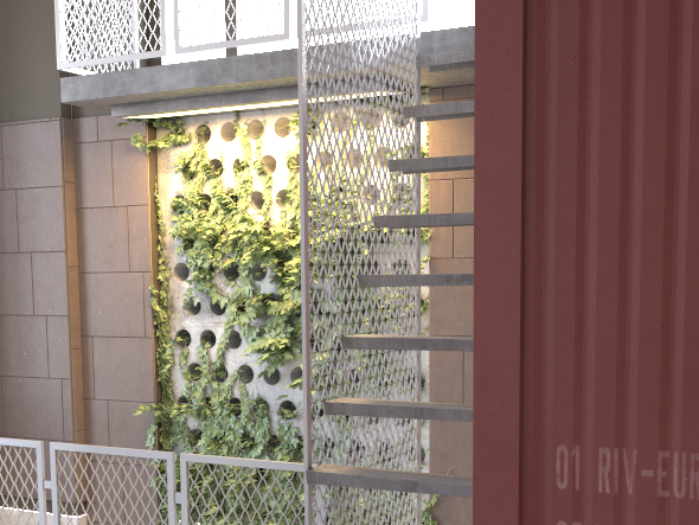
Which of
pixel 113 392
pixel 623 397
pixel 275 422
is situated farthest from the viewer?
pixel 113 392

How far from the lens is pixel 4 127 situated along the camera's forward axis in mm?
8403

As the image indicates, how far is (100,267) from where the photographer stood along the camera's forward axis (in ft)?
26.7

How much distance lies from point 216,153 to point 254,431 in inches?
81.8

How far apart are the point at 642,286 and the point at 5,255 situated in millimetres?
6340

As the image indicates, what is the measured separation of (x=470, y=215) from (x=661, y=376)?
6.47 ft

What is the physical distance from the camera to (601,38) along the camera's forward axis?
11.0 feet

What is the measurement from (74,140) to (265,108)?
170 cm

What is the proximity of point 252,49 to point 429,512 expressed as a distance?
352 cm

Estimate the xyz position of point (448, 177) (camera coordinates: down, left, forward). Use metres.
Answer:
(-0.54, -0.63, 6.80)

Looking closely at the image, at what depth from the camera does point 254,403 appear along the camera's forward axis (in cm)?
760

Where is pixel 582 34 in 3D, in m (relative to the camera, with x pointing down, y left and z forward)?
(-0.70, -0.72, 3.37)

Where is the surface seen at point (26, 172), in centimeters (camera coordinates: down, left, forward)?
(-70, 255, 831)

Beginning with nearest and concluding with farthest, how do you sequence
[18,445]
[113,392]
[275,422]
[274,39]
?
1. [18,445]
2. [274,39]
3. [275,422]
4. [113,392]

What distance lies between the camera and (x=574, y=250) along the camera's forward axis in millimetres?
3368

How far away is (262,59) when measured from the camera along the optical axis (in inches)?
255

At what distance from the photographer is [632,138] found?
130 inches

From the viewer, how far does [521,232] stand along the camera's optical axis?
343cm

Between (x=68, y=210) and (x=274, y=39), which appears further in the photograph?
(x=68, y=210)

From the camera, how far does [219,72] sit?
21.7ft

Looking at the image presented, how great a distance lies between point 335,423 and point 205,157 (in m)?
3.45

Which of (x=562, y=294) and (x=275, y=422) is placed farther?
(x=275, y=422)

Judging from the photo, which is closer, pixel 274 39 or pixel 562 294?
pixel 562 294
